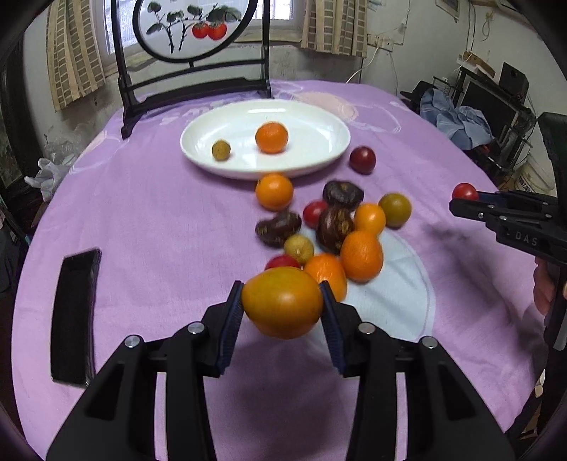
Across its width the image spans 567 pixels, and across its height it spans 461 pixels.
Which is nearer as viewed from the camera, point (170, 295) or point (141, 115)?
point (170, 295)

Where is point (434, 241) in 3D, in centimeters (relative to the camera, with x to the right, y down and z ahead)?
(18.6, 1.0, 21.6)

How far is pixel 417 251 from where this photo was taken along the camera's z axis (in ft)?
0.683

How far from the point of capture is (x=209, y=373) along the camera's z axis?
65 millimetres

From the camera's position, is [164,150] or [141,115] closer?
[164,150]

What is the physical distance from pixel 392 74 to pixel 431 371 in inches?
59.73

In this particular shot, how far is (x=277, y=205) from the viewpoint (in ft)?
0.726

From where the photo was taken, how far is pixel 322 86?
0.511 metres

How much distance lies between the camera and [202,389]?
5.4 cm

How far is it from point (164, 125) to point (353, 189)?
39.3 cm

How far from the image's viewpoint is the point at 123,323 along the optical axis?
147 mm

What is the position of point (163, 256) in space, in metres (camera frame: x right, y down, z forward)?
(-0.115, 0.023, 0.193)

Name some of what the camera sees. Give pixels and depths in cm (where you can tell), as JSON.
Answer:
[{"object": "white plate", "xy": [312, 117], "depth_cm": 35.8}, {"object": "dark wooden screen stand", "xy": [191, 85], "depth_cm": 39.6}, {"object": "black phone", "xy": [73, 316]}, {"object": "small yellow-green fruit", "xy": [220, 150], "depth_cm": 26.6}, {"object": "yellow-orange fruit", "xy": [284, 301], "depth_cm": 9.2}]

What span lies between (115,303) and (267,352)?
0.496 ft

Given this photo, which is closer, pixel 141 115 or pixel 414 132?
pixel 414 132

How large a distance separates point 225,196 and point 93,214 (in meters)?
0.198

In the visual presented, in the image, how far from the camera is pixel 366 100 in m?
0.470

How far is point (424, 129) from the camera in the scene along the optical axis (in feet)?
1.347
